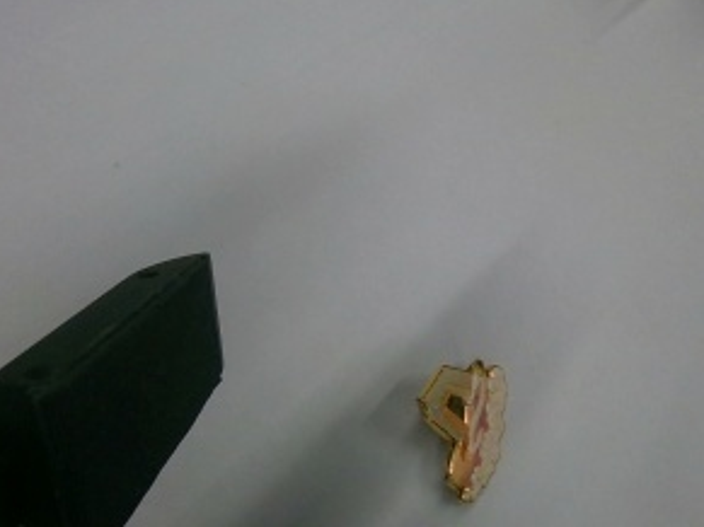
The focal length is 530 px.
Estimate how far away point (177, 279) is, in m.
0.078
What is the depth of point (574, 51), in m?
0.254
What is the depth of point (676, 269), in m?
0.209
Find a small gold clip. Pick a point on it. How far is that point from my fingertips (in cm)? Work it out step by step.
Where the fingertips would meet: pixel (473, 272), depth ≈ 11.4 cm
Small gold clip: pixel (460, 400), depth ≈ 15.0 cm
Ahead = object depth - fingertip depth = 15.0 - 11.4 = 3.6 cm
Right of the fingertips ≈ 0.0 cm
Down from the fingertips ≈ 3.9 cm
Distance = √(ahead² + right² + down²) = √(3.6² + 0.0² + 3.9²) = 5.3 cm
